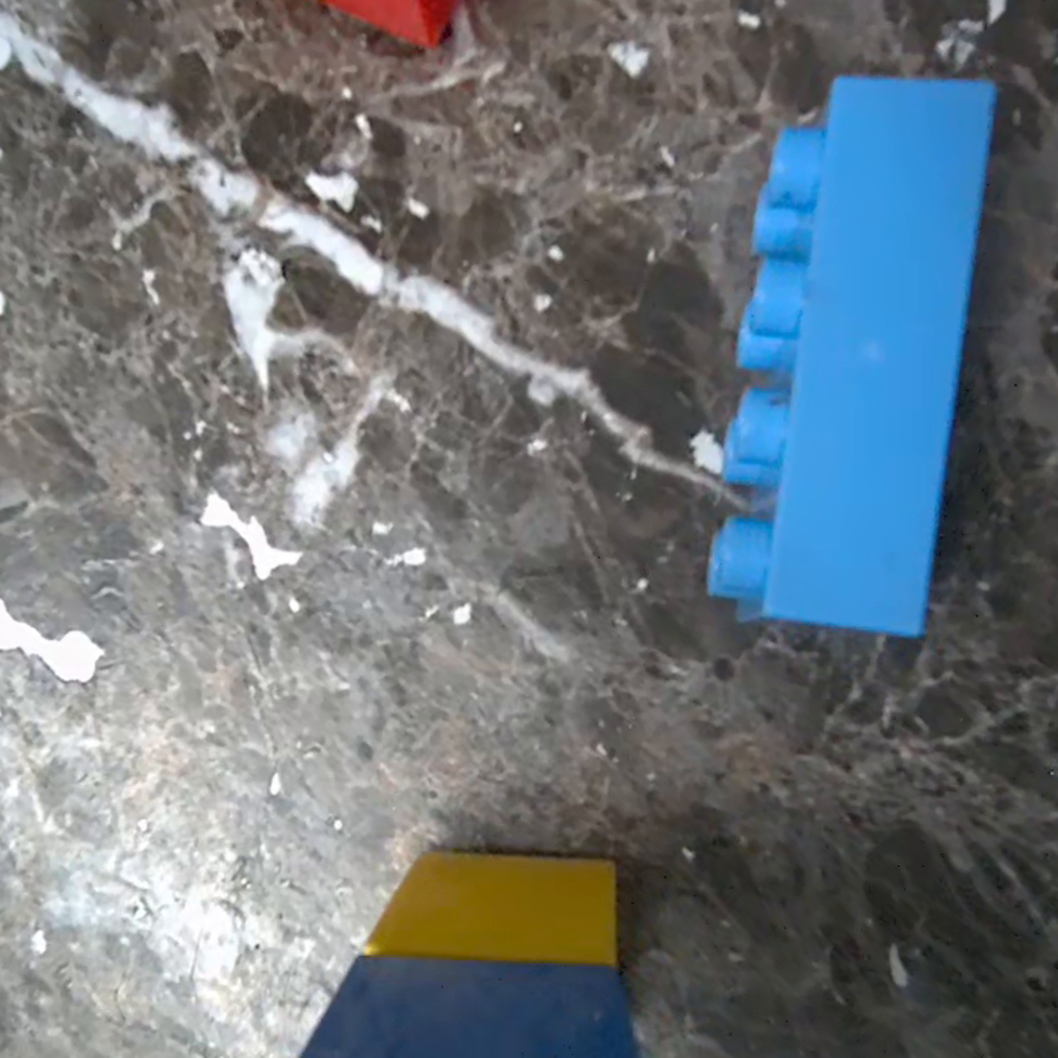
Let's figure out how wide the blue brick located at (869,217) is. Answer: 1.1 in
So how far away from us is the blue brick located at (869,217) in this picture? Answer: 4.9 in
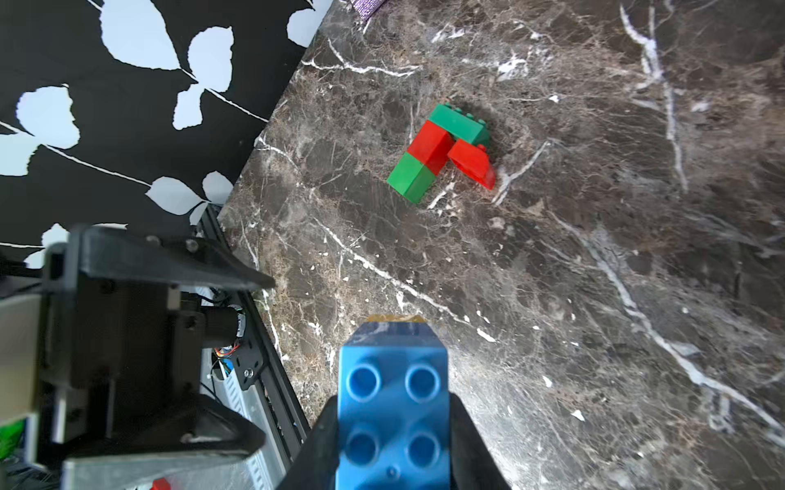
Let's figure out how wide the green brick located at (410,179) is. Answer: 1.7 in
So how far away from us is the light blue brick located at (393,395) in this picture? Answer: 3.1 in
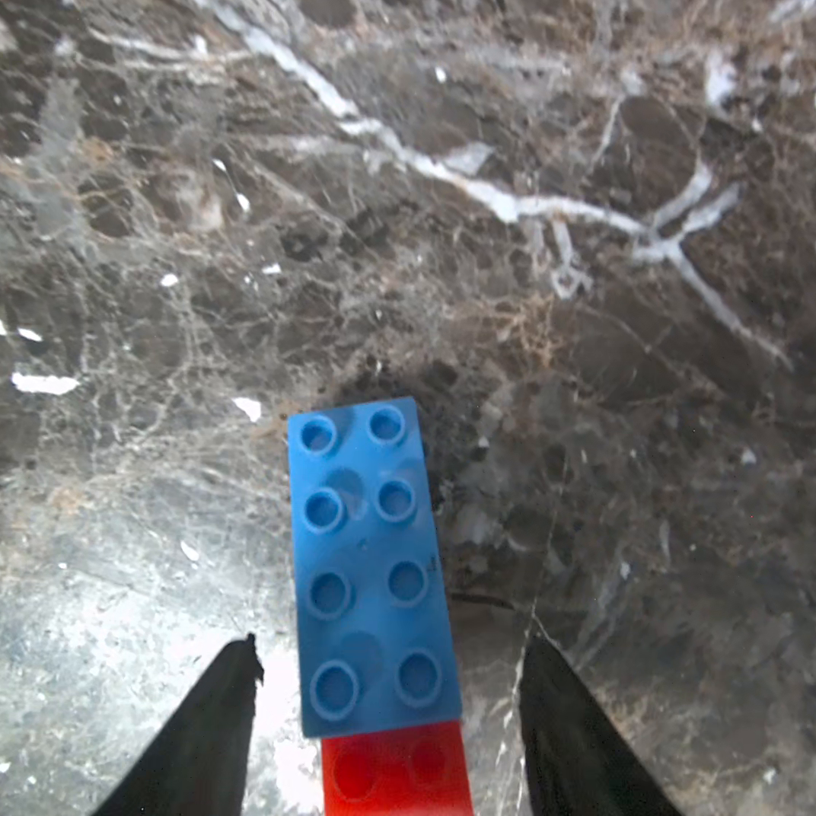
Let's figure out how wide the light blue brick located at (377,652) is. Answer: 1.2 in
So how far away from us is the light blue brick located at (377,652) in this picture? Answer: 4.0 in
